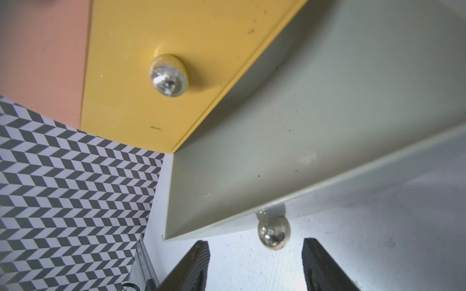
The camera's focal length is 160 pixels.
- width of the drawer knob near (167, 71): 18 mm.
